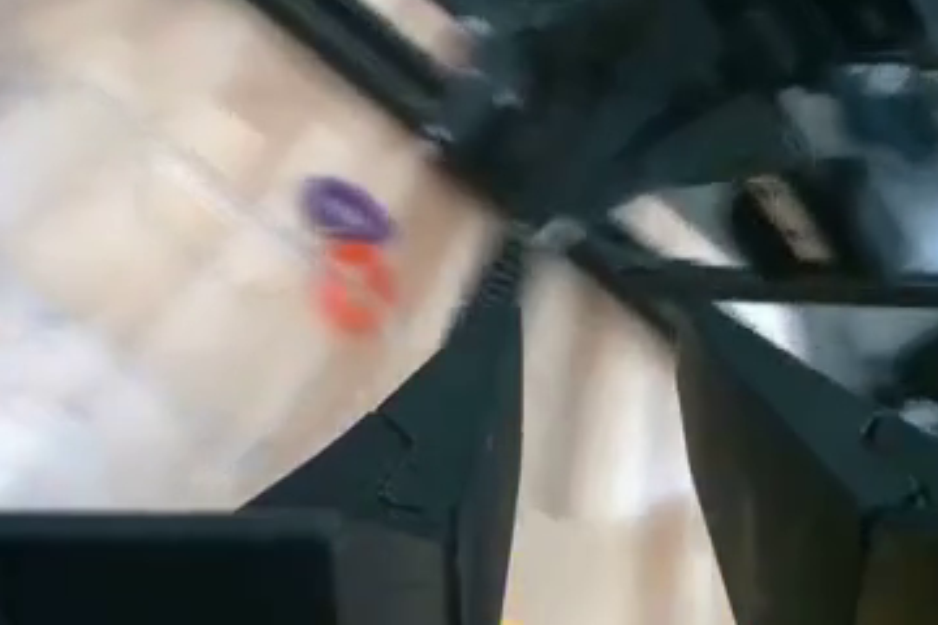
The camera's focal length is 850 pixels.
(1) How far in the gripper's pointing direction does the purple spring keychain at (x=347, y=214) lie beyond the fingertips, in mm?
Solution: 378 mm
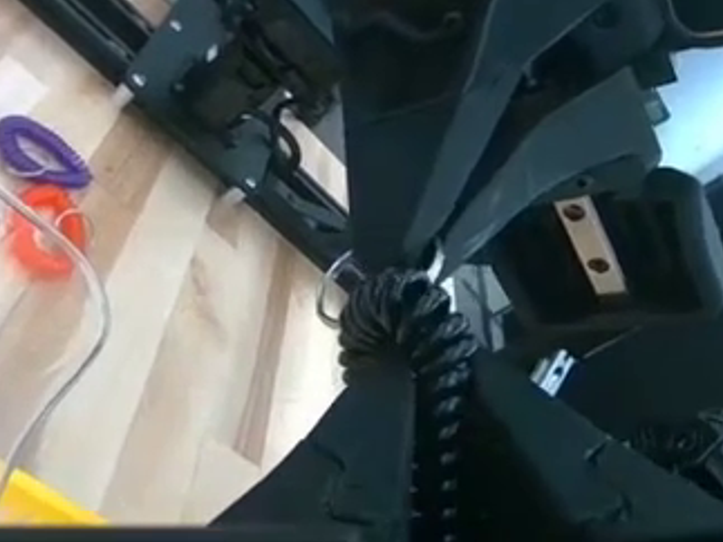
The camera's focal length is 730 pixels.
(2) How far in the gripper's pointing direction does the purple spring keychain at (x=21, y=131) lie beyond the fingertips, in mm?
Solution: 316 mm
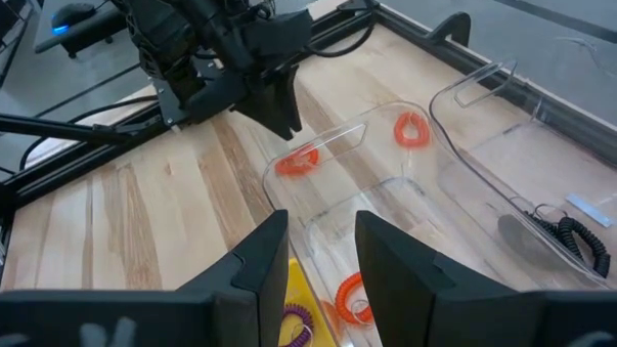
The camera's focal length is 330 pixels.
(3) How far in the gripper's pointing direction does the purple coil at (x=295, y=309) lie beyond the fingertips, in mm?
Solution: 159 mm
